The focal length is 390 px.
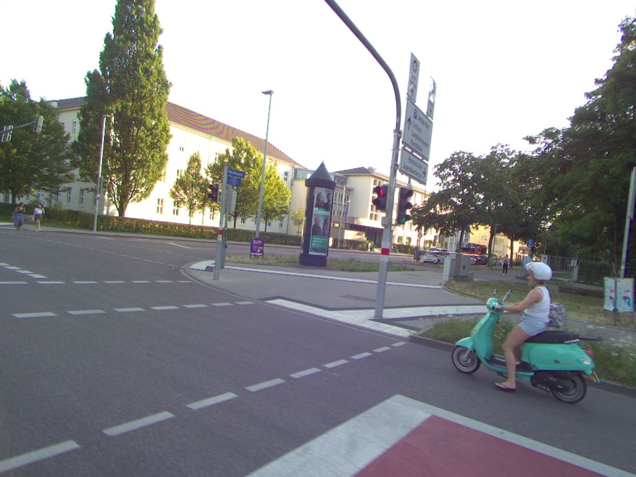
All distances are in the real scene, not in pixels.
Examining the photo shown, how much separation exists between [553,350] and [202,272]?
12.0 metres

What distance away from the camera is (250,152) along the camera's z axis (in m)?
46.8

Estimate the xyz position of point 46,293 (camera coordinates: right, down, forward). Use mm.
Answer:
(-5117, 1001, 7702)

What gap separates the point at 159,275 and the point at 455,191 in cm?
2565

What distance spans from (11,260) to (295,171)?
6403cm

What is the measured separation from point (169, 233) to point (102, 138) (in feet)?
30.0

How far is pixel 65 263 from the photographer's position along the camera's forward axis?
41.1 ft

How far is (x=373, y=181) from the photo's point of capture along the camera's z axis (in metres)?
74.7

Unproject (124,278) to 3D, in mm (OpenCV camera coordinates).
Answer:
(-5134, 1040, 10752)

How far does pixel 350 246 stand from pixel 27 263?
48.0 metres

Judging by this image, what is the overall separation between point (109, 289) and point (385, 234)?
2488 inches

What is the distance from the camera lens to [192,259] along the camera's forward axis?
64.9 ft

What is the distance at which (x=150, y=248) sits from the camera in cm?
2231

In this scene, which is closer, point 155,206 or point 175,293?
point 175,293

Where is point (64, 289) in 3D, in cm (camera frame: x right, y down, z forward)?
(-511, 101, 824)

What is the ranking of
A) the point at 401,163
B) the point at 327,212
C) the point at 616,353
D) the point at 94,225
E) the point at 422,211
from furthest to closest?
the point at 422,211 > the point at 94,225 > the point at 327,212 > the point at 401,163 > the point at 616,353

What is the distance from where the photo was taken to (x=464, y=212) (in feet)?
113

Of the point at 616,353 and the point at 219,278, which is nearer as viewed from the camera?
the point at 616,353

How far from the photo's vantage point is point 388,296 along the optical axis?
40.0ft

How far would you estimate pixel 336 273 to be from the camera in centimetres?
1853

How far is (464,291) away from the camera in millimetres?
14650

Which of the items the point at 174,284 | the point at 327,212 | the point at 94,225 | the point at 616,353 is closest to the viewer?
the point at 616,353

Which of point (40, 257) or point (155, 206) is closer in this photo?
point (40, 257)
